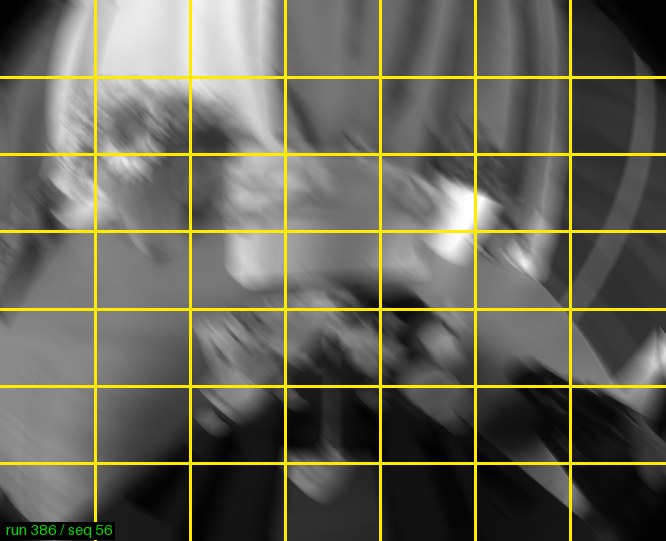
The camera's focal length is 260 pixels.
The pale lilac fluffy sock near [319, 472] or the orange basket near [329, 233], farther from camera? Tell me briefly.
The orange basket is further away.
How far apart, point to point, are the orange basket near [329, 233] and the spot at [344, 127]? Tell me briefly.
I get 279 millimetres.
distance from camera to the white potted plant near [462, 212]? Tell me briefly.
It's about 414 millimetres away.
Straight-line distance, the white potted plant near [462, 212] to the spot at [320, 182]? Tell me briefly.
Estimated: 306 millimetres.
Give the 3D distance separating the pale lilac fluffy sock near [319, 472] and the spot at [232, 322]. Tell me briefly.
approx 177 millimetres
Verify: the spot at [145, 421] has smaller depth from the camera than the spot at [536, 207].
Yes
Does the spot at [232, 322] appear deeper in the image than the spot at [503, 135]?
No
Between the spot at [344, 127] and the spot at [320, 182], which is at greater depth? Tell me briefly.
The spot at [344, 127] is more distant.
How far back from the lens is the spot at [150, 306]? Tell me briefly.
It's about 255 millimetres away.
